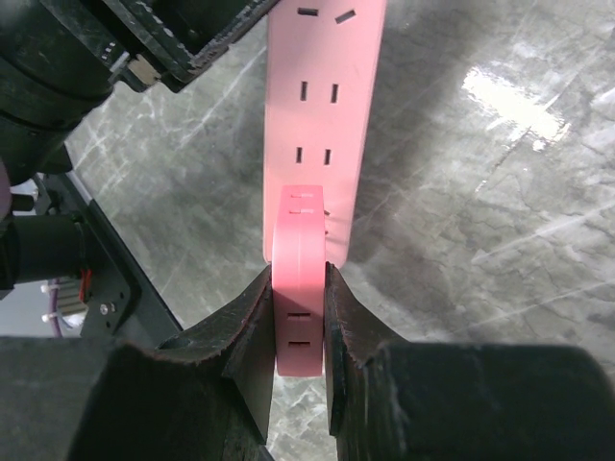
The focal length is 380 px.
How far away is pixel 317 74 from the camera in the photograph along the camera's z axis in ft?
0.494

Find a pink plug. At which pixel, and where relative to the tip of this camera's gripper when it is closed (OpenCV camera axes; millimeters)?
[298, 245], offset (0, -13, -27)

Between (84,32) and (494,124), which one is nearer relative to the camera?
(84,32)

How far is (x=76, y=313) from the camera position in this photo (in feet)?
1.312

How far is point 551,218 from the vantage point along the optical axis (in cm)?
16.5

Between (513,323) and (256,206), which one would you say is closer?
(513,323)

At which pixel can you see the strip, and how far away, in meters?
(325, 106), 0.156 meters

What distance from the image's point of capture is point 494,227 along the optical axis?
17.8cm

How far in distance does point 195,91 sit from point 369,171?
0.161 meters

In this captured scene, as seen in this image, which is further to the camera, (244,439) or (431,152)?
(431,152)

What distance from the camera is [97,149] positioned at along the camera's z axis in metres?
0.371

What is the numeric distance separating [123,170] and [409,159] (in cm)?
27.2

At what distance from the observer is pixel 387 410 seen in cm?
3.9

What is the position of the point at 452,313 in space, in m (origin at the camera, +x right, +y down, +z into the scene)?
(0.070, 0.043, 0.191)

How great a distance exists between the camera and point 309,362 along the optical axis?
0.134 metres

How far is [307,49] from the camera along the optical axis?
0.146 metres

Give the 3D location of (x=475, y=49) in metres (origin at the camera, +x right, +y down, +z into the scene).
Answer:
(0.077, -0.085, 0.179)

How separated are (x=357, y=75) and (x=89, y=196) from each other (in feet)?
1.120
